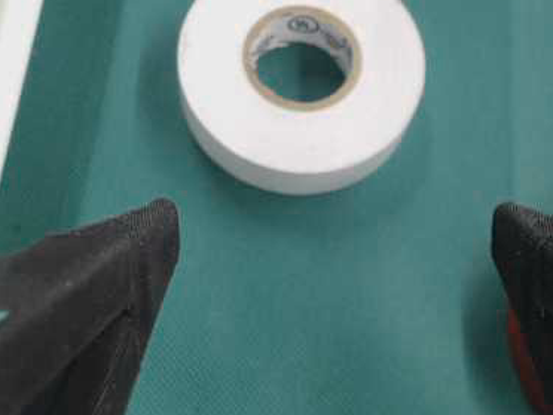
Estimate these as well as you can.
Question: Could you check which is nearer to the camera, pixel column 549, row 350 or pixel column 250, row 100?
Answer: Pixel column 549, row 350.

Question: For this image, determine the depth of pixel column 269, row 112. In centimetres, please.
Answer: 28 cm.

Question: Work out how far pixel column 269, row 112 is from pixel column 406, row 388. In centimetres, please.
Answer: 9 cm.

